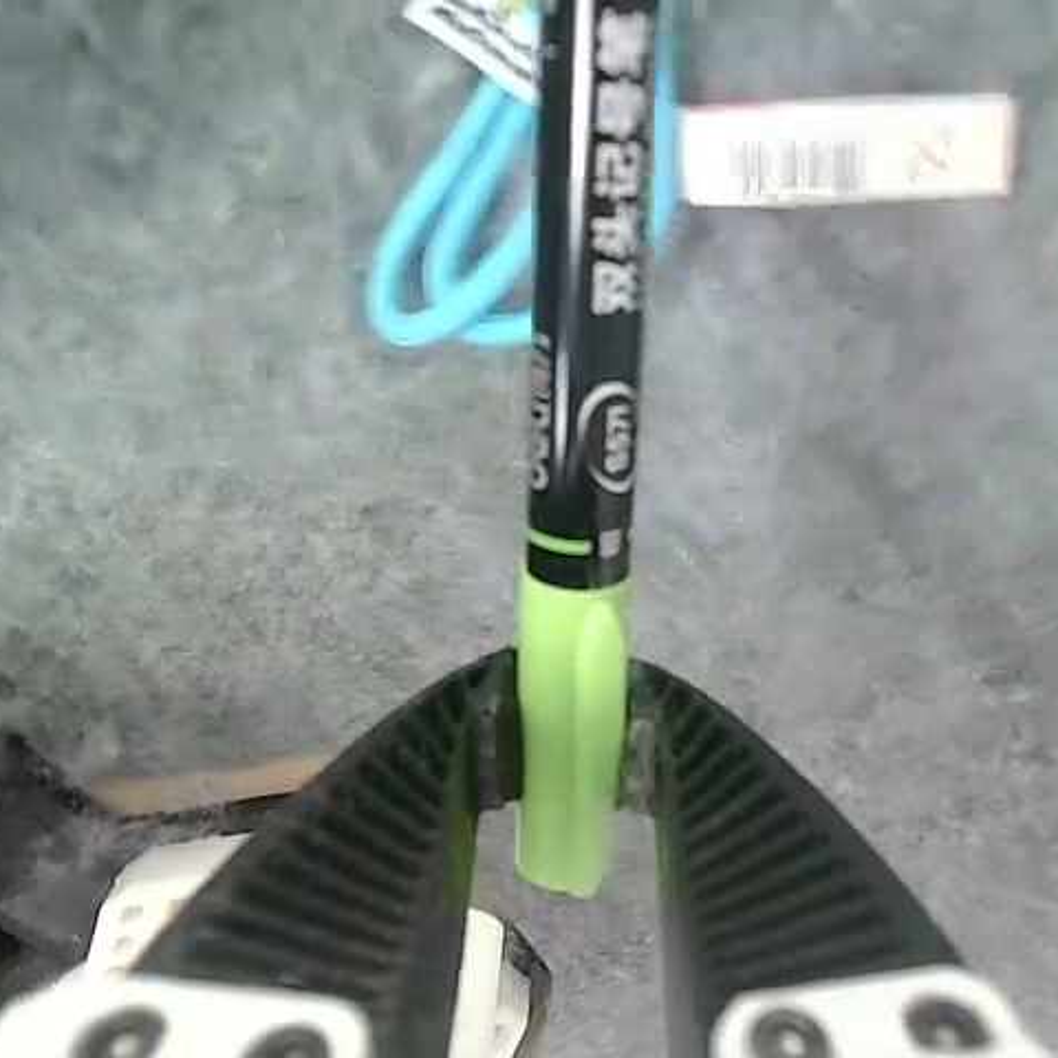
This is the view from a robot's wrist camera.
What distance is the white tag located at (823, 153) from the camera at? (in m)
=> approximately 0.180 metres
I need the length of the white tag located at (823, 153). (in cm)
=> approximately 6.1 centimetres
